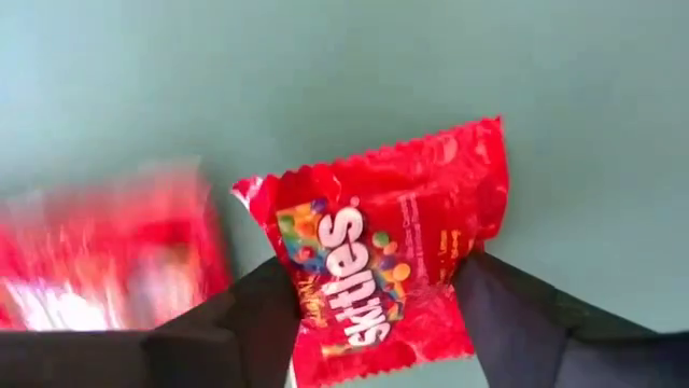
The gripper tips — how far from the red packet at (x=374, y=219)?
Around 2.8 centimetres.

